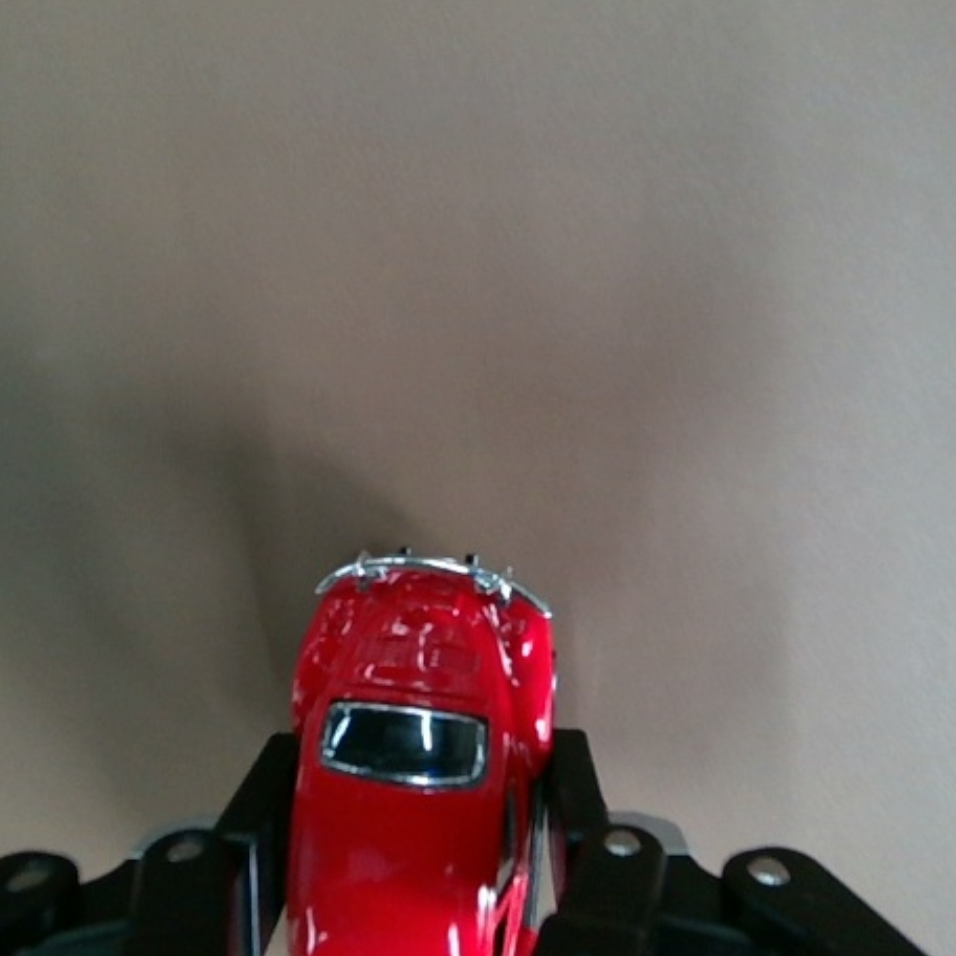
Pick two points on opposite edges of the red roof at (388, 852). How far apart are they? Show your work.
True span ≈ 3.0 cm
Edges: (294, 852), (497, 852)
Apparent span = 497 − 294 = 203 px
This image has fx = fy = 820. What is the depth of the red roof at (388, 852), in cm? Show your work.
Distance from the camera = focal length × true span / apparent span = 820 × 3.0 / 203 = 12.1 cm
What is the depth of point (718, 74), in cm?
13.2
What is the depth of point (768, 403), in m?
0.144
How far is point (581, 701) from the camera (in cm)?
16.2
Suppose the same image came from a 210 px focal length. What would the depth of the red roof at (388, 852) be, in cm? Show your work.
Distance from the camera = focal length × true span / apparent span = 210 × 3.0 / 203 = 3.1 cm
